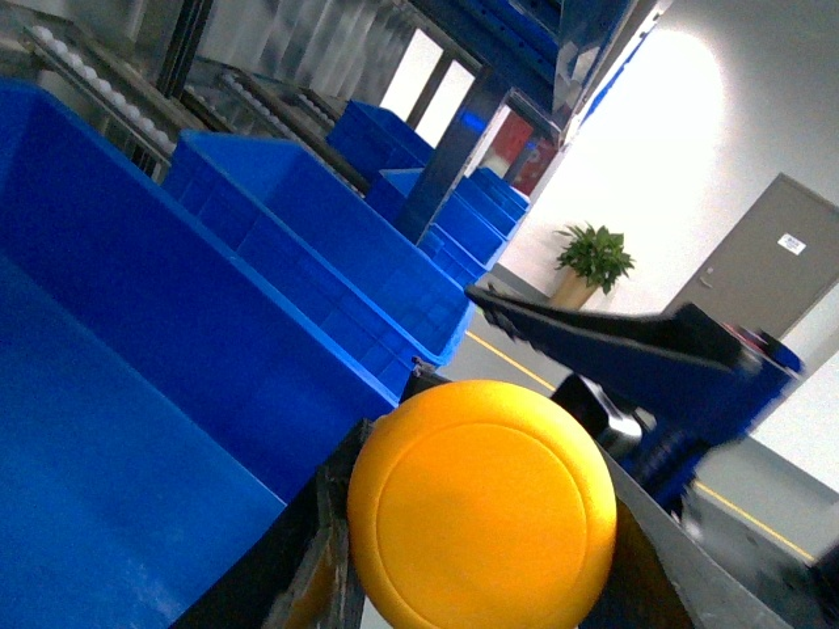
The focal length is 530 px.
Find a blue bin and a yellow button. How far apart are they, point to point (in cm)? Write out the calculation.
Blue bin: at (386, 271), depth: about 87.6 cm
Yellow button: at (481, 505), depth: about 7.1 cm
Difference in the image plane: about 12.6 cm
Depth difference = 87.6 - 7.1 = 80.5 cm
Total distance = sqrt(difference in the image plane^2 + depth difference^2) = sqrt(12.6^2 + 80.5^2) = 81.5 cm
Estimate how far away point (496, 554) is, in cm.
7.0
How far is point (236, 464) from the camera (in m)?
0.489
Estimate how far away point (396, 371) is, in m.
0.596
